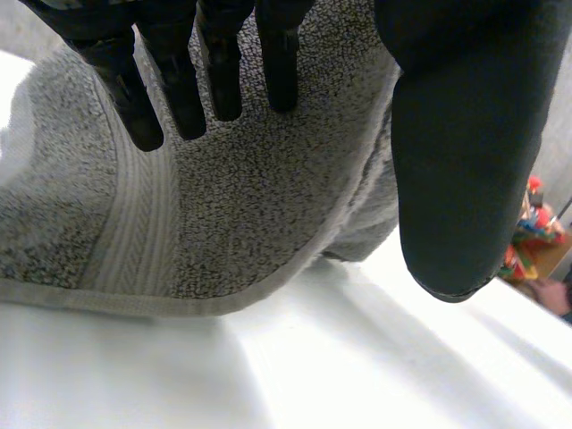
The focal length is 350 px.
Operator: Could you tell me how far apart the surface at (23, 67) and the surface at (35, 25) really are?
Robot: 0.080 metres
Operator: Range to the surface at (35, 25)?
Robot: 0.514 metres
Operator: The surface at (42, 54) — depth?
Robot: 0.535 metres
Operator: Tell me the distance from the camera to the surface at (23, 67).
Robot: 0.484 metres
